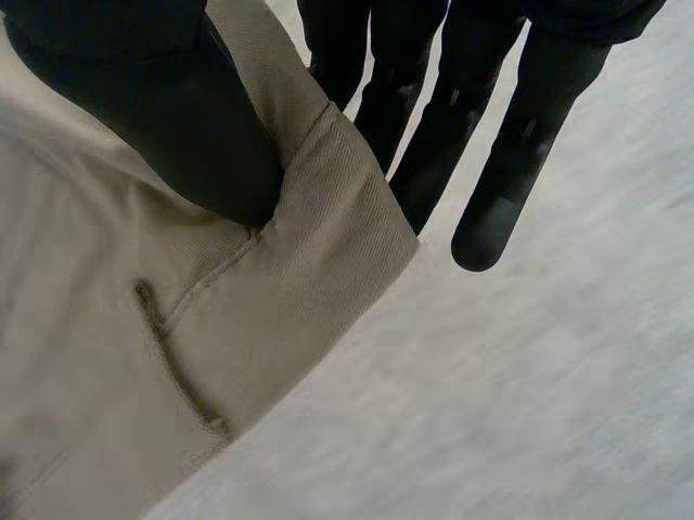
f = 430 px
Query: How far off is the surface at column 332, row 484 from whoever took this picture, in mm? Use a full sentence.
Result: In camera coordinates, the surface at column 332, row 484 has a depth of 549 mm.
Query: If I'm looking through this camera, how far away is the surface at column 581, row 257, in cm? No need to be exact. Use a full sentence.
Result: Relative to the camera, the surface at column 581, row 257 sits at a depth of 58 cm.
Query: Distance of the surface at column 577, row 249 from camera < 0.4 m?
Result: no
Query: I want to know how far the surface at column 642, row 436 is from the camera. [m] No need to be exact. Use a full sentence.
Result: The surface at column 642, row 436 has a depth from the camera of 0.55 m.
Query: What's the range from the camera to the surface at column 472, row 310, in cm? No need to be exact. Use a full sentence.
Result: The surface at column 472, row 310 lies at roughly 58 cm from the camera.
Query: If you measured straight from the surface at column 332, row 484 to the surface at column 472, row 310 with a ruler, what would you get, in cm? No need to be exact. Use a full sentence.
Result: From the surface at column 332, row 484 to the surface at column 472, row 310 it is 29 cm.
